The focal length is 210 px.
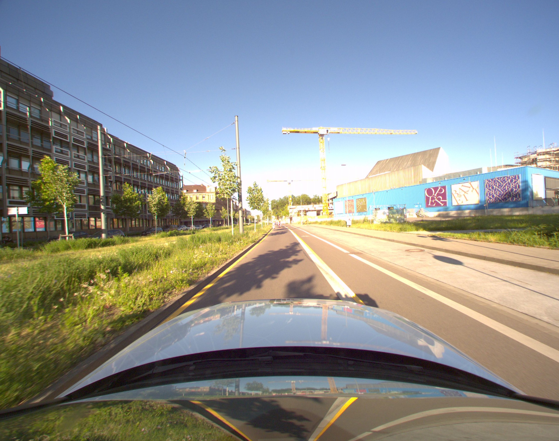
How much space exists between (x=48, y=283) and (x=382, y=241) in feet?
45.3

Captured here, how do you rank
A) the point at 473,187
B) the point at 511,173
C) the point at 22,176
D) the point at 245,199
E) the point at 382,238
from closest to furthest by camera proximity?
the point at 382,238, the point at 245,199, the point at 22,176, the point at 511,173, the point at 473,187

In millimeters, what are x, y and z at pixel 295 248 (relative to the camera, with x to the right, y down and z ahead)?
(637, 1580, 11350)

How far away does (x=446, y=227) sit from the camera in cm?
1577

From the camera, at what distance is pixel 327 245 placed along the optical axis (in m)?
12.4

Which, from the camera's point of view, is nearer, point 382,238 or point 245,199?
point 382,238

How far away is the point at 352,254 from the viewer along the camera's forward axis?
30.4 feet

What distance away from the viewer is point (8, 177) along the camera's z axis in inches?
1040

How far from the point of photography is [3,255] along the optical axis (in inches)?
377

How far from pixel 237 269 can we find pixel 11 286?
451cm

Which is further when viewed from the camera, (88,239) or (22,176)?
(22,176)

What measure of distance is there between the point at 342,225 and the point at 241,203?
19.4m

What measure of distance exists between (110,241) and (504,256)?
2160 centimetres

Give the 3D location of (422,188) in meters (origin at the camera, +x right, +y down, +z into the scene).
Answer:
(32.54, -7.15, 49.07)

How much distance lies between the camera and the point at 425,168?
6945cm

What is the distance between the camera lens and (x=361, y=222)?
2995 cm

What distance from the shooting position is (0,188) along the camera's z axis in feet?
84.8

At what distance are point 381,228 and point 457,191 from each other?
116 feet

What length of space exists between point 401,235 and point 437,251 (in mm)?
5658

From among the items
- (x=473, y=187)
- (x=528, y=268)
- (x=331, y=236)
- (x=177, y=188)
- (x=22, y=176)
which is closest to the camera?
(x=528, y=268)

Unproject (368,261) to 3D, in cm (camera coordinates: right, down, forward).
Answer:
(304, 151, 749)

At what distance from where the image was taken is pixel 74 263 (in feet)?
18.1

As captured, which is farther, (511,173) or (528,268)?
(511,173)
